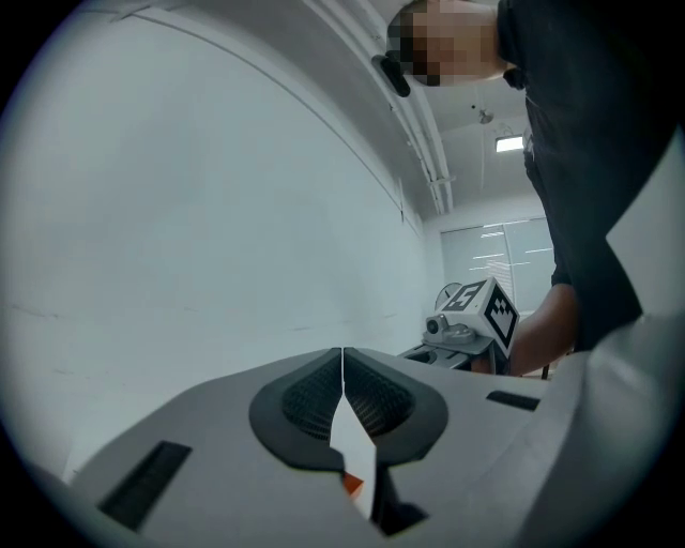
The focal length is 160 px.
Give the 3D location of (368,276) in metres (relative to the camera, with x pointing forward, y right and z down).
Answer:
(0.888, 0.135, 0.016)

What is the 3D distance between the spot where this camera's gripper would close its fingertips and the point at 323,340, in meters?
0.52

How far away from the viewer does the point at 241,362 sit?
1.124 feet

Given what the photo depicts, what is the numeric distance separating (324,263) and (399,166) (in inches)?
82.16

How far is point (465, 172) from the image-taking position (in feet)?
7.17

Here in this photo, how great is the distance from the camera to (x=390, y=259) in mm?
1176

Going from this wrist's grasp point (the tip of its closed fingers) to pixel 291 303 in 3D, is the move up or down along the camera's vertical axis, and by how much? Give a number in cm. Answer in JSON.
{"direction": "down", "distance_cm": 4.0}

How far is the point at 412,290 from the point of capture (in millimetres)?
1604

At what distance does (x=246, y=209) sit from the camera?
39.3 cm

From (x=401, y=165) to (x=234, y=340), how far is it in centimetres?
265.1

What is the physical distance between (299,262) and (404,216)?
1.50 m

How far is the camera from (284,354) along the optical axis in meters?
0.44

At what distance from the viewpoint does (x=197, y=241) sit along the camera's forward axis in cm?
29.3

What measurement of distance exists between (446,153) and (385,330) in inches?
107.59

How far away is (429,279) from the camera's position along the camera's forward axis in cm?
236.9

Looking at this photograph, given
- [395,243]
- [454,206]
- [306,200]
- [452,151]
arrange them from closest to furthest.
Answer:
[306,200], [395,243], [452,151], [454,206]

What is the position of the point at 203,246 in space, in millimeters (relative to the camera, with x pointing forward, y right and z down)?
(305, -328, -64)

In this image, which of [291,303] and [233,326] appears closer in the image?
[233,326]

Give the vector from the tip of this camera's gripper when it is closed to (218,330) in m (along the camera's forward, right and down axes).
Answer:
(0.205, -0.305, 0.080)

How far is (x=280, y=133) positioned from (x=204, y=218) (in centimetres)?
45.0

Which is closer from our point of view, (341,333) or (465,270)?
(341,333)

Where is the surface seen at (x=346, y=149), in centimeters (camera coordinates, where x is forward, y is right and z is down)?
(83.7, 1.1, -75.6)

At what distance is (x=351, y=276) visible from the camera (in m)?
0.76

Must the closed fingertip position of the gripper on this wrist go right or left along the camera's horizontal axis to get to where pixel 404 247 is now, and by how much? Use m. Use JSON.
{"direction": "right", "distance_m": 0.568}

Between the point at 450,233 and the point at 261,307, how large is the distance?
2.85m

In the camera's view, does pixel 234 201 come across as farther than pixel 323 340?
No

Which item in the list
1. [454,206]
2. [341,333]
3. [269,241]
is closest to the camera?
[269,241]
